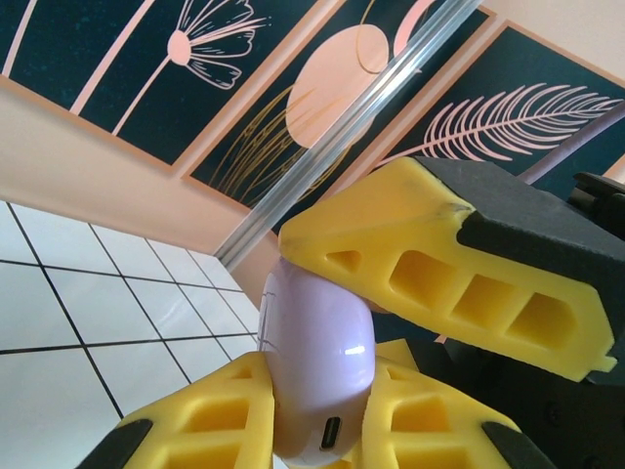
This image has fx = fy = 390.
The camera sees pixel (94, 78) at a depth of 41.9 cm.
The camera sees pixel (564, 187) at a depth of 64.8 cm.
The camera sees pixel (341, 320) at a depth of 7.4 cm.
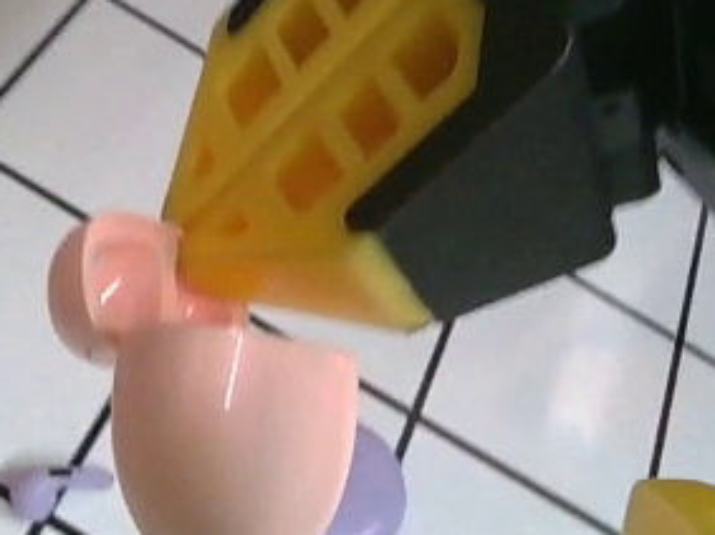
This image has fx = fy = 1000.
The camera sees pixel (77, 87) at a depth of 39.1 cm.
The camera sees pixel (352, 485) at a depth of 35.4 cm.
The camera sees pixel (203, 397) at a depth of 12.4 cm.
